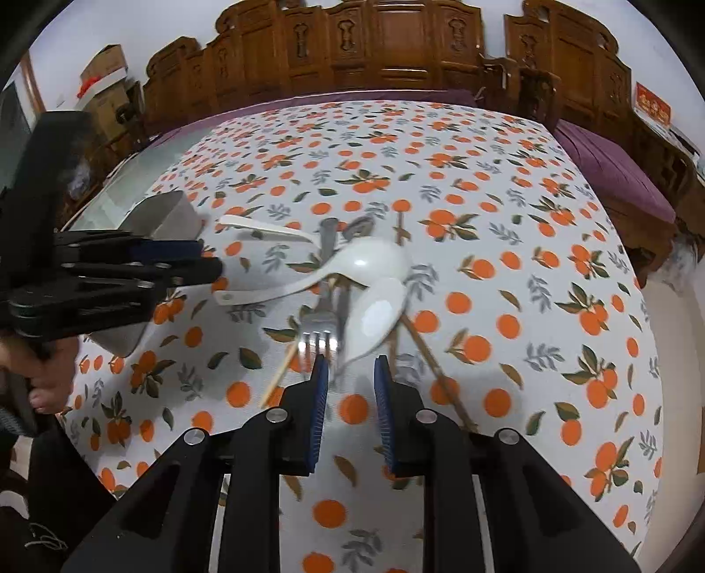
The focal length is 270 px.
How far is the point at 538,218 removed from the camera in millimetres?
243

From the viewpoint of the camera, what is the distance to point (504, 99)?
0.457m

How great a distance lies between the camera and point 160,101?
1114 millimetres

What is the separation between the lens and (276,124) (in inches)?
19.24

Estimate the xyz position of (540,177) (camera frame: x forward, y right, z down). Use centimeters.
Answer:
(28.9, 26.9, -17.0)

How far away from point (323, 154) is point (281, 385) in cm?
32.9

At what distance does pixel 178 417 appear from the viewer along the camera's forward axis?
17.5cm

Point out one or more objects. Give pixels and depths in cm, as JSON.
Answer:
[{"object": "smaller white spoon", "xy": [379, 309], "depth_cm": 19.2}]

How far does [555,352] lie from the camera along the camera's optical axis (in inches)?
6.50

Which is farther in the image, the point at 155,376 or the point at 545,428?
the point at 155,376

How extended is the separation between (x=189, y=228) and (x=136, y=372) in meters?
0.179

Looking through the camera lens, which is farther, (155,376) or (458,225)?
(458,225)

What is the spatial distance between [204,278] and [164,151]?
775 millimetres

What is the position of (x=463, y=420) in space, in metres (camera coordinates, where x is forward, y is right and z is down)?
(0.153, 0.074, 0.080)

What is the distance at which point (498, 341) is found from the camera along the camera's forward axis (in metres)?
0.180

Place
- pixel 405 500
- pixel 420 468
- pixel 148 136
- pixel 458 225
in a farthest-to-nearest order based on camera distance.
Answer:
pixel 148 136 → pixel 458 225 → pixel 405 500 → pixel 420 468

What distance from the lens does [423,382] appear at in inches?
6.79

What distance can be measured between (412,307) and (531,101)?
0.847 metres
